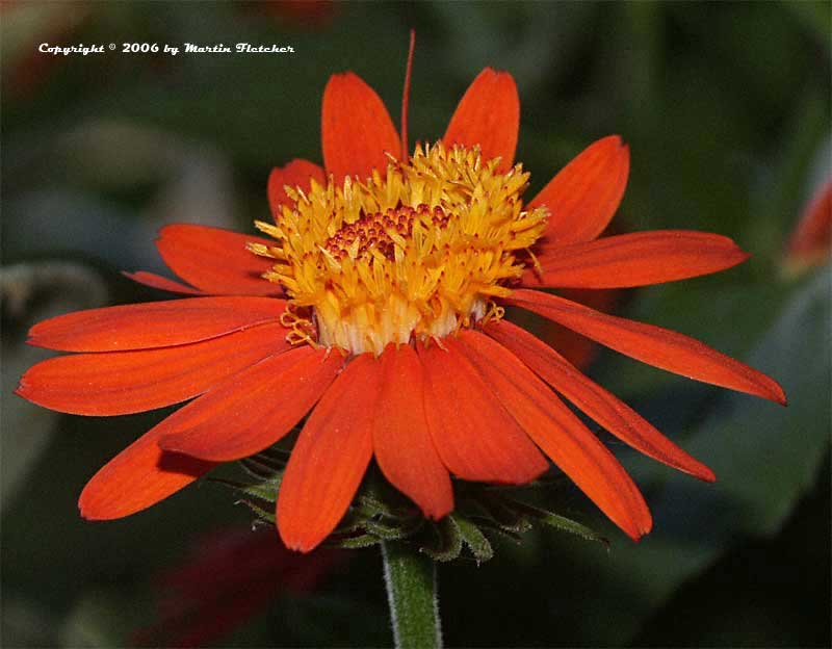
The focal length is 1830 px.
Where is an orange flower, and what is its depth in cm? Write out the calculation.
Position in the image: (392, 329)
Opposite edges: (18, 391), (746, 256)
Span in the image = √((746 - 18)² + (391 - 256)²) = 740 px
True span ≈ 7.0 cm
Depth = focal length × true span / span in the image = 1830 × 7.0 / 740 = 17.3 cm
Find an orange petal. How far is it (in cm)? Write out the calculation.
Position in the image: (652, 344)
Opposite edges: (513, 294), (785, 398)
Span in the image = √((785 - 513)² + (398 - 294)²) = 291 px
True span ≈ 2.6 cm
Depth = focal length × true span / span in the image = 1830 × 2.6 / 291 = 16.4 cm
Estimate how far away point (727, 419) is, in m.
0.22
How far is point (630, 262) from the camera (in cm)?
17.7
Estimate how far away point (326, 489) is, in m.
0.15
